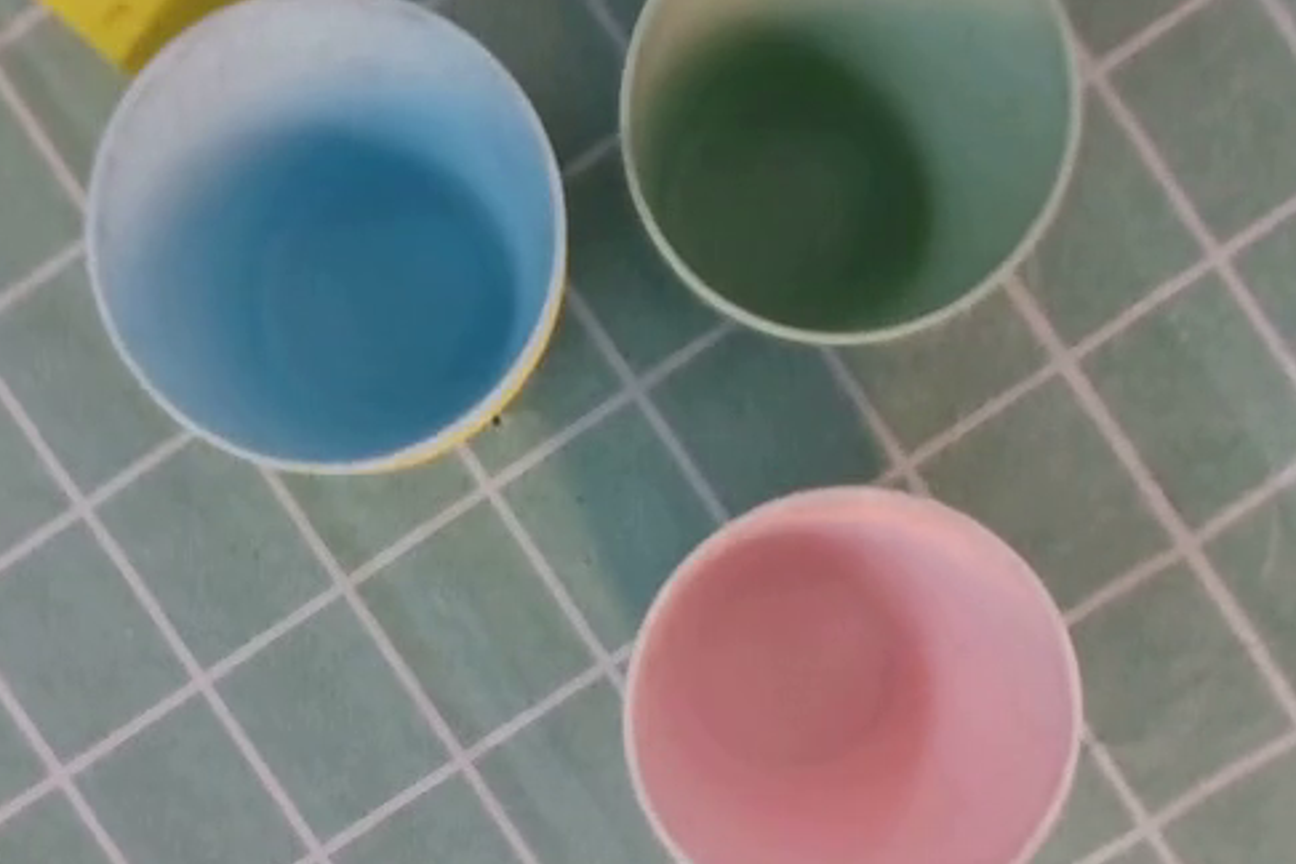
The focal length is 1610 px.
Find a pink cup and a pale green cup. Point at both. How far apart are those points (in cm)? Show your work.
Pink cup: pixel (852, 713), depth ≈ 34.4 cm
Pale green cup: pixel (852, 92), depth ≈ 34.0 cm
Offset in the image plane ≈ 13.1 cm
Depth offset = 34.4 - 34.0 = 0.4 cm
Straight-line distance = √(offset in the image plane² + depth offset²) = √(13.1² + 0.4²) = 13.1 cm
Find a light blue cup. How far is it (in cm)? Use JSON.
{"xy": [324, 225], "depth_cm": 33.5}
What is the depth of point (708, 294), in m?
0.314
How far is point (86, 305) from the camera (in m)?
0.353
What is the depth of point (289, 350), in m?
0.335
